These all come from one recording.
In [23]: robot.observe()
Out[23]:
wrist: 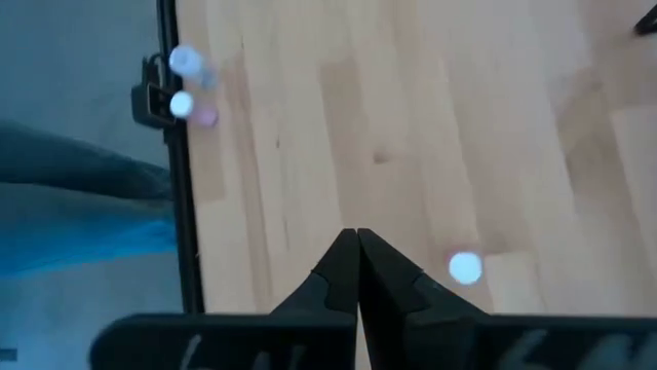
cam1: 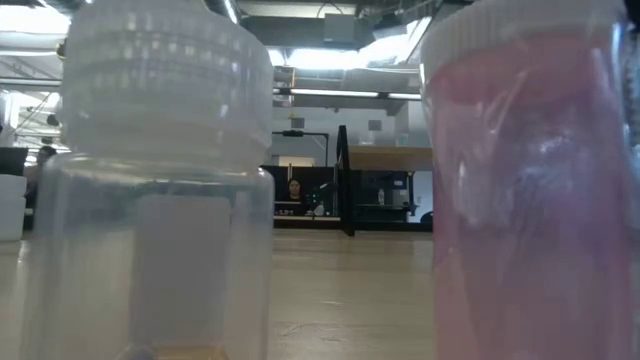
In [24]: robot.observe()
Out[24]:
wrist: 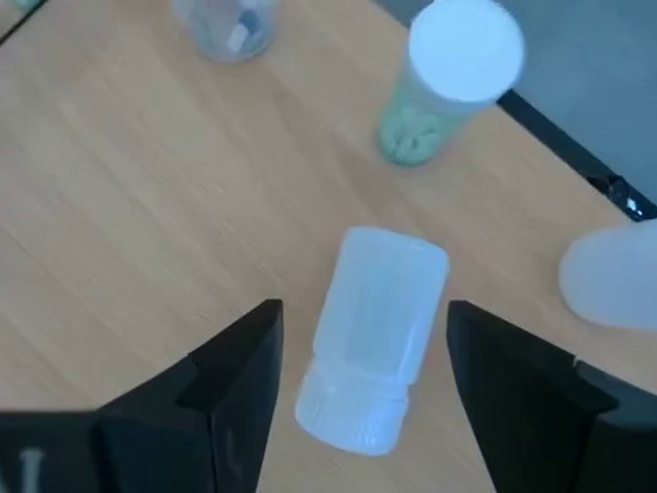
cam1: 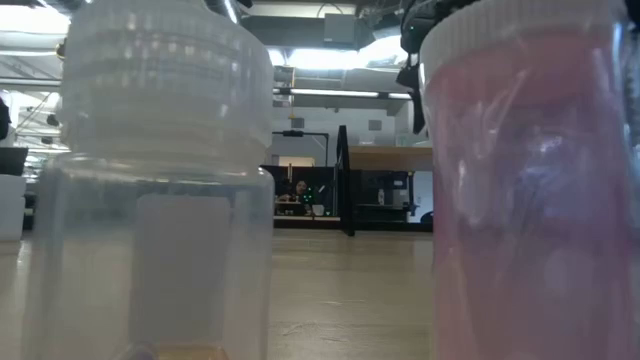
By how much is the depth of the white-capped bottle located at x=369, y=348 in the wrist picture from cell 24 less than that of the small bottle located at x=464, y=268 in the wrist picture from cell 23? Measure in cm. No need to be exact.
16 cm
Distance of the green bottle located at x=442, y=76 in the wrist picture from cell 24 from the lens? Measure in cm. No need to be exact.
roughly 10 cm
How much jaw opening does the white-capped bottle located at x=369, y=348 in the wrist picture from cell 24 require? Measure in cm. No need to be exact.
roughly 3 cm
